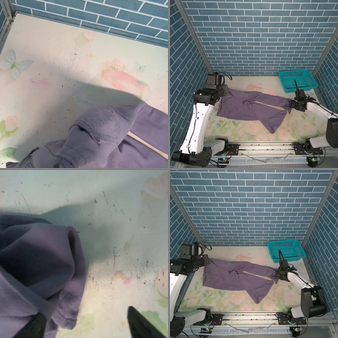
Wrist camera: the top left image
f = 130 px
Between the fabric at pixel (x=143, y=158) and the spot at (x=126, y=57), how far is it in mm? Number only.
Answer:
339
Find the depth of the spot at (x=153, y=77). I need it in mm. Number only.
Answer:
563
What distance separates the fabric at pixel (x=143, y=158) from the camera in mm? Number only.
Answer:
398
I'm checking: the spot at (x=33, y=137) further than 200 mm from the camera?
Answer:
yes
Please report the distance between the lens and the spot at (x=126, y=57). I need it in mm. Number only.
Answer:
565
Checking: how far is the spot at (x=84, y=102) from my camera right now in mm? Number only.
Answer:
452
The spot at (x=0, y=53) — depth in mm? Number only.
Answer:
444
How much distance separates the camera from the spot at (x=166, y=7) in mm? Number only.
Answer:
499
